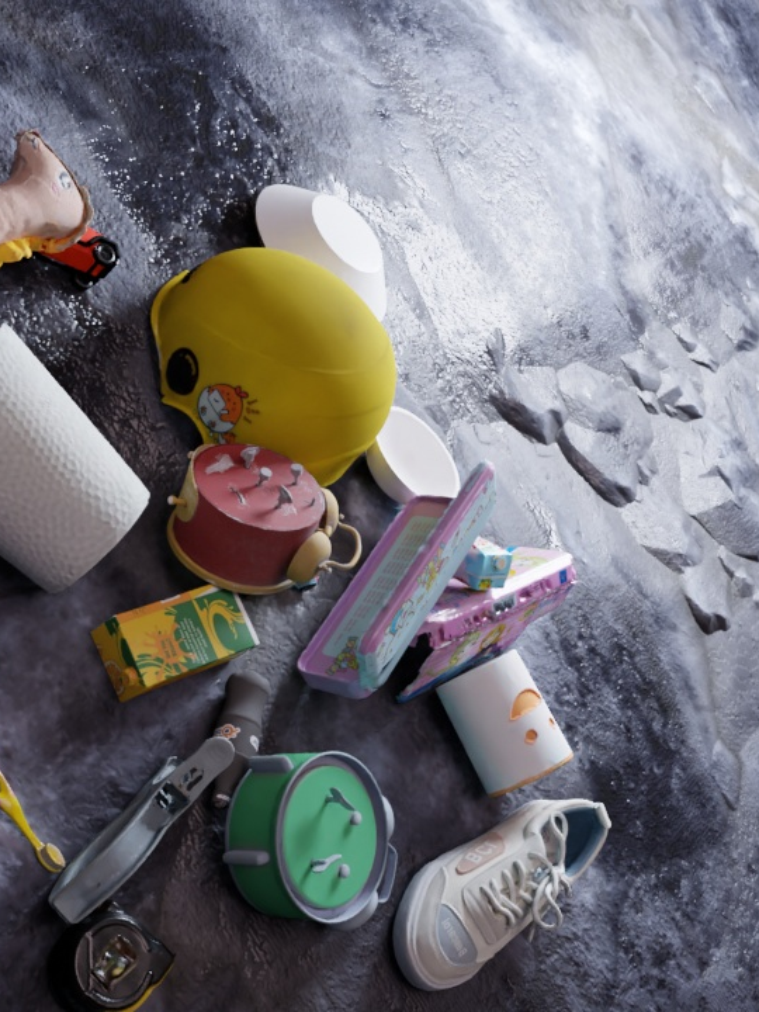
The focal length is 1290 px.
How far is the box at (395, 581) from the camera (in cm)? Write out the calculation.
Endpoints: (484, 462), (328, 692)
Physical size ≈ 22.9 cm
Size in the image = √((484 - 328)² + (692 - 462)²) = 278 px
Depth = focal length × physical size / size in the image = 1290 × 22.9 / 278 = 106.3 cm
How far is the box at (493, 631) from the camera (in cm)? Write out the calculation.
Endpoints: (398, 701), (571, 556)
Physical size ≈ 20.6 cm
Size in the image = √((571 - 398)² + (701 - 556)²) = 226 px
Depth = focal length × physical size / size in the image = 1290 × 20.6 / 226 = 117.6 cm
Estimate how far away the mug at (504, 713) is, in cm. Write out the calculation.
Endpoints: (474, 667), (532, 782)
Physical size ≈ 11.3 cm
Size in the image = √((532 - 474)² + (782 - 667)²) = 129 px
Depth = focal length × physical size / size in the image = 1290 × 11.3 / 129 = 113.0 cm
